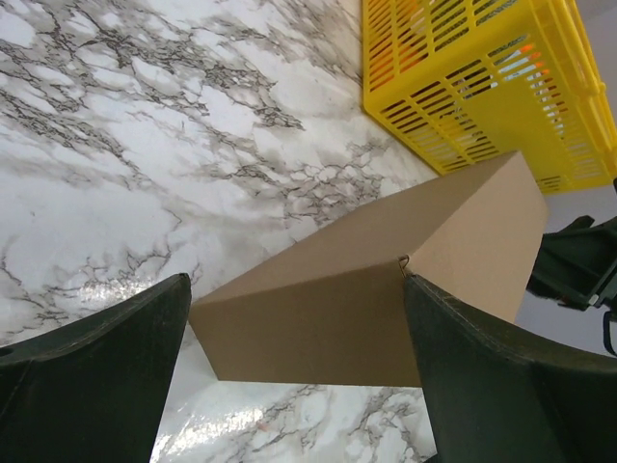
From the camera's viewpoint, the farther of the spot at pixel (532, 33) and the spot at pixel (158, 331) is the spot at pixel (532, 33).
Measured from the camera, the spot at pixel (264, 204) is 350mm away.
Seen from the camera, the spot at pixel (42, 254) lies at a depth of 217mm.
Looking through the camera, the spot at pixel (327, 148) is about 441mm away.
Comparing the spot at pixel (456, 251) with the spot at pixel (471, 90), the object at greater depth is the spot at pixel (471, 90).
